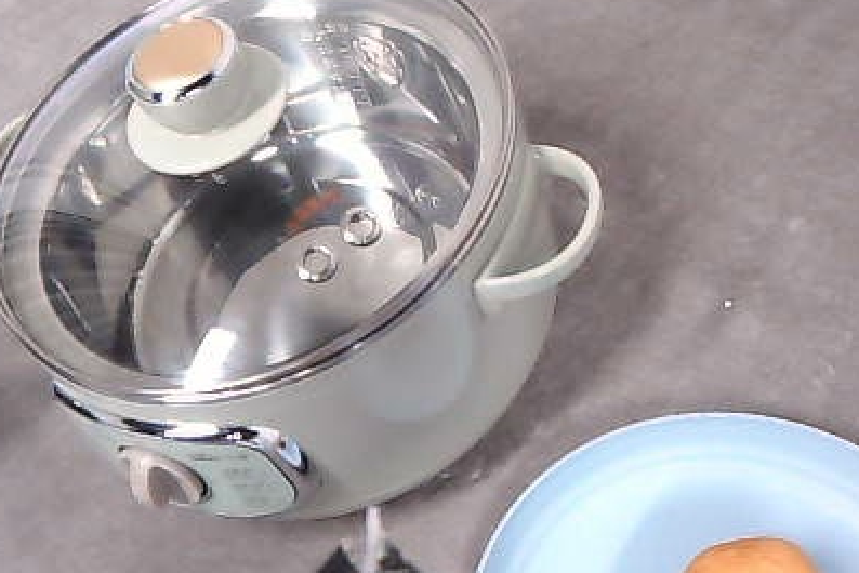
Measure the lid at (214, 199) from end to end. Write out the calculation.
True size ≈ 23.3 cm
Opposite edges: (12, 324), (485, 33)
Size in pixels = √((485 - 12)² + (324 - 33)²) = 555 px
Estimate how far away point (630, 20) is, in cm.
58.3
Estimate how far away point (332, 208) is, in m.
0.52
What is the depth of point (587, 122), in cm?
55.3
